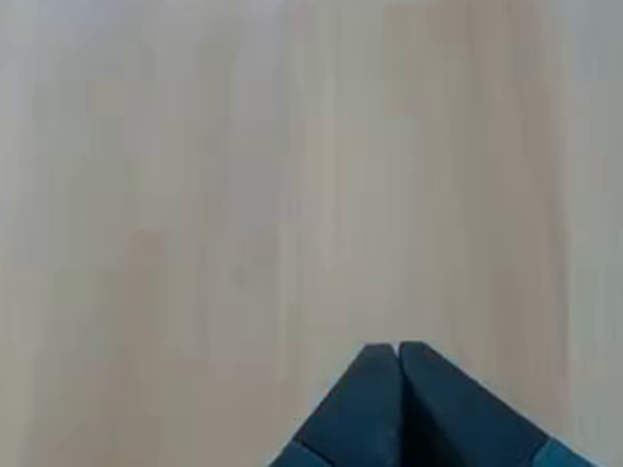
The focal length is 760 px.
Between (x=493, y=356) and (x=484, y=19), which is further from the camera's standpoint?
(x=484, y=19)

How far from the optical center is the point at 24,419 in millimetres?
420

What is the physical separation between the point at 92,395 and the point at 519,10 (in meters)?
0.298

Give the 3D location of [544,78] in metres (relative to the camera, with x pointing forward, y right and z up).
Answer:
(0.291, 0.090, 0.060)

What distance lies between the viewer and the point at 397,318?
10.81 inches

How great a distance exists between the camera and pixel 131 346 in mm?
426

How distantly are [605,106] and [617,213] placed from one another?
0.042 m

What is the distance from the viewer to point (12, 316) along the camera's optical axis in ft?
1.414

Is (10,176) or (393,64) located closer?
(393,64)

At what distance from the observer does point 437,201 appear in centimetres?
28.3

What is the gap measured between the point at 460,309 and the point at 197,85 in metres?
0.246

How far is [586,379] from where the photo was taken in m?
0.268

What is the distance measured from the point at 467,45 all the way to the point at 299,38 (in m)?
0.065

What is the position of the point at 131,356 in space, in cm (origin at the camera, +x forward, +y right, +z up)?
(42.4, -10.1, -6.9)

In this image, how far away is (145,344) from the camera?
425 mm

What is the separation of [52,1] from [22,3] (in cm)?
1.9

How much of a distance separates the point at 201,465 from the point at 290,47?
0.775 ft

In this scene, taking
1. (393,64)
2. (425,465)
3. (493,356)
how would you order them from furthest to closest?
(393,64) > (493,356) > (425,465)

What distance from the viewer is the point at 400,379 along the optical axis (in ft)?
0.301

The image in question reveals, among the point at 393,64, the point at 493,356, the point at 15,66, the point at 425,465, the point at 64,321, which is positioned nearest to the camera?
the point at 425,465

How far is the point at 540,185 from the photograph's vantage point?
0.283m

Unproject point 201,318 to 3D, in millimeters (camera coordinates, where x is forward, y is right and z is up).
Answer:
(427, -62, -48)
